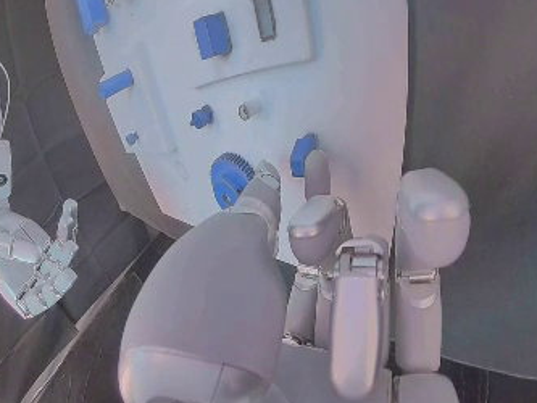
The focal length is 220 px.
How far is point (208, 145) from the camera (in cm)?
21.1
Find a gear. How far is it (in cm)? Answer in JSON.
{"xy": [228, 176], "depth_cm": 20.2}
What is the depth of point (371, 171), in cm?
13.7
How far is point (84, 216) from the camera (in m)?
0.833
